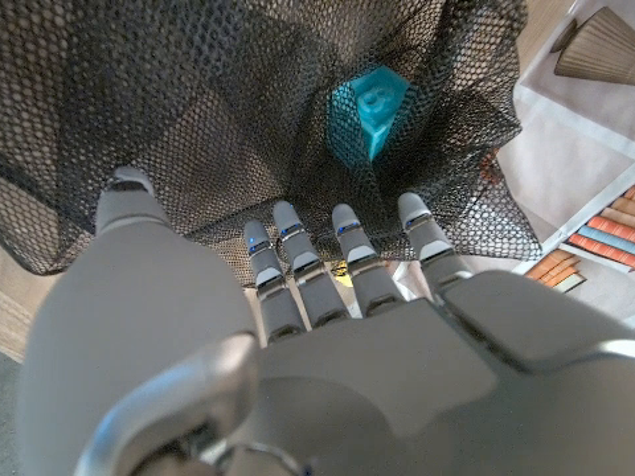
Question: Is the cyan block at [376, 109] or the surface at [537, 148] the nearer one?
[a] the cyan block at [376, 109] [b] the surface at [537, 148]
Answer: [a] the cyan block at [376, 109]

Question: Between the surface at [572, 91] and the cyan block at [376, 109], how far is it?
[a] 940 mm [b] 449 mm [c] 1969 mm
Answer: [b] 449 mm

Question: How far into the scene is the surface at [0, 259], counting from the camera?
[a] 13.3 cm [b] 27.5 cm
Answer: [a] 13.3 cm

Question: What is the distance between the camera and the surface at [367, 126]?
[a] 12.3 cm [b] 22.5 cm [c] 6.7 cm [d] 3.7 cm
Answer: [b] 22.5 cm

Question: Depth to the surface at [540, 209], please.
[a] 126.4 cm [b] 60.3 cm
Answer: [b] 60.3 cm

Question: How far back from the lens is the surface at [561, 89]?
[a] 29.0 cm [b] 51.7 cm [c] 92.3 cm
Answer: [b] 51.7 cm

